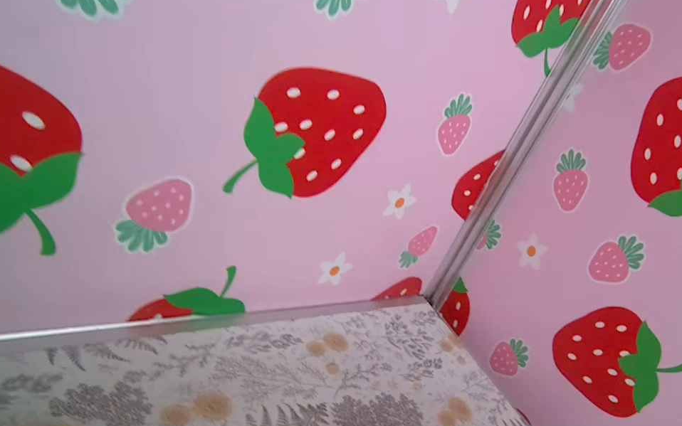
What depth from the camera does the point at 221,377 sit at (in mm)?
611

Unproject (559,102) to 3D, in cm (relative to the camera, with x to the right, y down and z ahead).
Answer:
(37.4, -17.7, 79.0)

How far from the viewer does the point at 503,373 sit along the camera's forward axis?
0.84 m

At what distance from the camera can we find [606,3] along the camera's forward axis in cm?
72.1

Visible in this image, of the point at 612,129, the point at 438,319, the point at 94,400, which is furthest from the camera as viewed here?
the point at 438,319

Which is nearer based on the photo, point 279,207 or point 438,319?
point 279,207

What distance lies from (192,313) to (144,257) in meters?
0.11

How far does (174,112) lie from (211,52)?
0.223 feet

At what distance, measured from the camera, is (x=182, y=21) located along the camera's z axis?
0.51 metres

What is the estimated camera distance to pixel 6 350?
1.833 feet

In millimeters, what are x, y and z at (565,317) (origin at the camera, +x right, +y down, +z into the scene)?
(386, 167, 750)

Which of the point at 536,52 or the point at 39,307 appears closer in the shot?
the point at 39,307

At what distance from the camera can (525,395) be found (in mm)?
804

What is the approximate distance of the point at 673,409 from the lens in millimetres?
594

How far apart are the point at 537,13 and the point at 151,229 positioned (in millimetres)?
580

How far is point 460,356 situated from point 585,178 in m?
0.36

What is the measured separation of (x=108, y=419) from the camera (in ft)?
1.72

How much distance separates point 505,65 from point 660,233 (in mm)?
337

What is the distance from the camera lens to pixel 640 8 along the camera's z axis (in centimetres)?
69.4

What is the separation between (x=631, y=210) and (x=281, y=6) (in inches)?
21.61

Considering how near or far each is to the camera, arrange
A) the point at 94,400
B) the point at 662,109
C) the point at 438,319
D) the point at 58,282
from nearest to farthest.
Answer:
the point at 94,400 → the point at 58,282 → the point at 662,109 → the point at 438,319

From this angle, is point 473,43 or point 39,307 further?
point 473,43

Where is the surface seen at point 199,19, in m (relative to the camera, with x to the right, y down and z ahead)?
(-0.120, -0.161, 0.515)
